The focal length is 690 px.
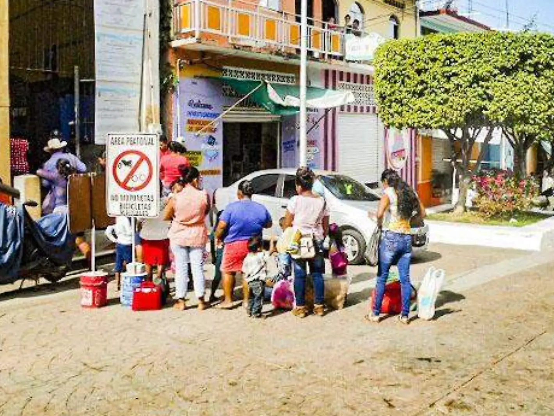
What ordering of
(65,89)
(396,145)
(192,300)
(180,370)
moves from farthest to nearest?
(396,145) > (65,89) > (192,300) > (180,370)

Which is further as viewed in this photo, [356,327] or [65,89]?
[65,89]

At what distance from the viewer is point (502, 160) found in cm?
2959

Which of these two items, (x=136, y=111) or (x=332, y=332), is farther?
(x=136, y=111)

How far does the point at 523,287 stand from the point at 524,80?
6.32 metres

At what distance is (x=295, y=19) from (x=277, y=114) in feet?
9.65

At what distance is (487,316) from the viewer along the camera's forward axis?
322 inches

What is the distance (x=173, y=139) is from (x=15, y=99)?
10.6 ft

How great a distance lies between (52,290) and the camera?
9613 millimetres

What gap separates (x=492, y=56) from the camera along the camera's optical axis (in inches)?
583

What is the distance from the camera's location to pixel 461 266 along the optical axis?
11.9 meters

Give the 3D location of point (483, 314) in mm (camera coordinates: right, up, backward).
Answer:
(2498, -1288, -8253)

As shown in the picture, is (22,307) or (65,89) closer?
(22,307)

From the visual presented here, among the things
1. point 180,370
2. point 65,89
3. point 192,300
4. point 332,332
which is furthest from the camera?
point 65,89

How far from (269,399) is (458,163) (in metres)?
15.3

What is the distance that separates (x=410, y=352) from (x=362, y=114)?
1510 cm

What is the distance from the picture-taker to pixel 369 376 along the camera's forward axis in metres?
5.94

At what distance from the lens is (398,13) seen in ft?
74.6

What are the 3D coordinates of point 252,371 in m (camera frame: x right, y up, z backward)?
(-0.22, -1.44, -6.06)

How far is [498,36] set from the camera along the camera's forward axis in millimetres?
14914

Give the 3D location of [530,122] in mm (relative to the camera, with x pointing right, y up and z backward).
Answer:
(5576, 1889, -15002)

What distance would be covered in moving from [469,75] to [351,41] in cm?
425

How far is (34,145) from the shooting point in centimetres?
1303
